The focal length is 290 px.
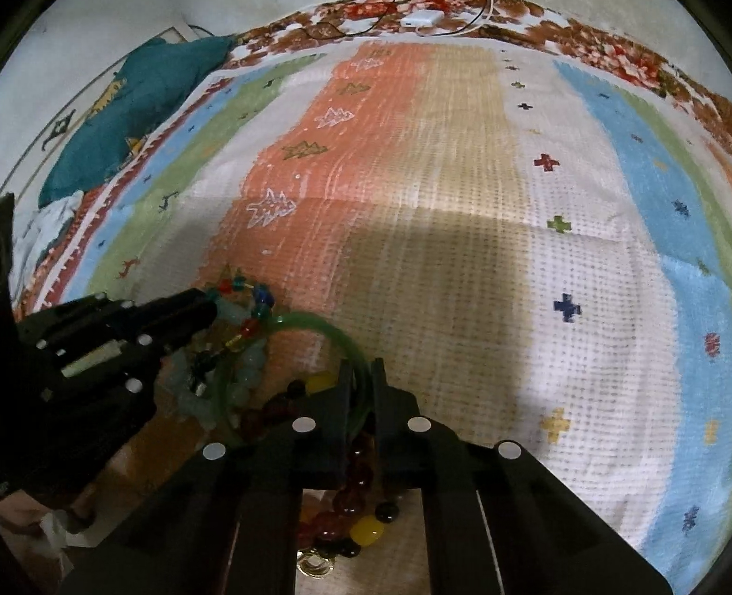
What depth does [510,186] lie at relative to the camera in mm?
161

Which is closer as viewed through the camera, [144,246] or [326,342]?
[326,342]

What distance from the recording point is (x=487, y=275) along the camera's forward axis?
0.137 m

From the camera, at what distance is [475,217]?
0.506 ft

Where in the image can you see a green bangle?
(315,323)

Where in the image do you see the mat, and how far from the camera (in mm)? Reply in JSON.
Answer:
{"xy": [508, 229], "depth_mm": 147}

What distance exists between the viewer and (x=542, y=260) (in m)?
0.134

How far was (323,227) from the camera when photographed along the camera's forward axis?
0.172 m

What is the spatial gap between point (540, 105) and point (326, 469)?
1.117 ft

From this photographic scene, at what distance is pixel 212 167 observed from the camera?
240 millimetres

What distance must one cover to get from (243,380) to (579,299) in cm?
17.6

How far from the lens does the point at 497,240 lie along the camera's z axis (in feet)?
0.475

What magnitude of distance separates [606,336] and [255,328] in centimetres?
17.5

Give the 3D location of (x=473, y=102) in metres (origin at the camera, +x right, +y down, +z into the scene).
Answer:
(0.104, -0.189, 0.220)

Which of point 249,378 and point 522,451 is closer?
point 522,451

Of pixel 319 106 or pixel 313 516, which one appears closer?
pixel 313 516

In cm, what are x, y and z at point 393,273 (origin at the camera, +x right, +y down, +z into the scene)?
(1.4, -1.2, 14.8)

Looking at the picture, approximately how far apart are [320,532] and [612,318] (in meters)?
0.170

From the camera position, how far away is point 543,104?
209 mm
